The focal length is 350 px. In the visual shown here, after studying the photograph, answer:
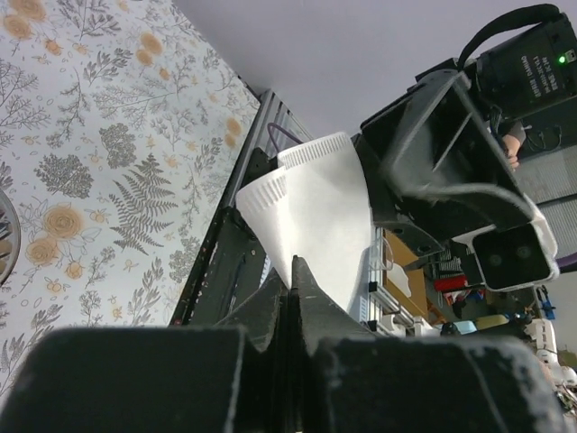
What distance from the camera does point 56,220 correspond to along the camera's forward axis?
0.402 metres

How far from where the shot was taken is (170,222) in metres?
0.526

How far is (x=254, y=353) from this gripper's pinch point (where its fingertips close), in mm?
107

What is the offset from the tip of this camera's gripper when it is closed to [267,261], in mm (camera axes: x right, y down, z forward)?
(-48, 63, 519)

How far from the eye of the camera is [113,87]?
1.684ft

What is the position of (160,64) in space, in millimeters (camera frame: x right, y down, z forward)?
(-229, -263, 603)

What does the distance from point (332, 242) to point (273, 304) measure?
0.071 metres

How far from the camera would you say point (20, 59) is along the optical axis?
422mm

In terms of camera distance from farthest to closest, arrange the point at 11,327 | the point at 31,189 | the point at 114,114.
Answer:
1. the point at 114,114
2. the point at 31,189
3. the point at 11,327

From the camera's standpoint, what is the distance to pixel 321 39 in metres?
0.750

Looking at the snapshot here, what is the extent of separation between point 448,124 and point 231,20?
0.698m

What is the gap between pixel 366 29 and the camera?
0.723m

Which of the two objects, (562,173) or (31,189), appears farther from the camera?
(562,173)

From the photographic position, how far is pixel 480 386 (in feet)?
0.099

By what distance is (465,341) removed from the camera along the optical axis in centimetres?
3.4

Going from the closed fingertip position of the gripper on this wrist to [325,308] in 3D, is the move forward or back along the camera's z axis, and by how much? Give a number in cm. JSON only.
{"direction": "back", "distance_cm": 6.0}

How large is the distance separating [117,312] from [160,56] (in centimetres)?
43.4

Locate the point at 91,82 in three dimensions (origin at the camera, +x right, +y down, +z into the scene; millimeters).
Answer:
(-283, -189, 489)

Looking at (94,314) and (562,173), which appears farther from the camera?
(562,173)

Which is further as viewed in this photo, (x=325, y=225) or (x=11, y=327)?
(x=11, y=327)

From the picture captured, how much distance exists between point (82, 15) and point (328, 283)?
0.577 m

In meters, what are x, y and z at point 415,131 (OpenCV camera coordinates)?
(0.053, -0.038, 0.154)

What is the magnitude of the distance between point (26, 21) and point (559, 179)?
167.66 inches

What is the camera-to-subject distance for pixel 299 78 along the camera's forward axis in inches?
32.88

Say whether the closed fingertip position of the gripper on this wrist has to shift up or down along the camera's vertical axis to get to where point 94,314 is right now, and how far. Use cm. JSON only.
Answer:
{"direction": "down", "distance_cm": 9.2}

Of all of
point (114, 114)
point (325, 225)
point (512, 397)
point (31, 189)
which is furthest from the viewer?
point (114, 114)

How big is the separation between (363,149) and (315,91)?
70.7 centimetres
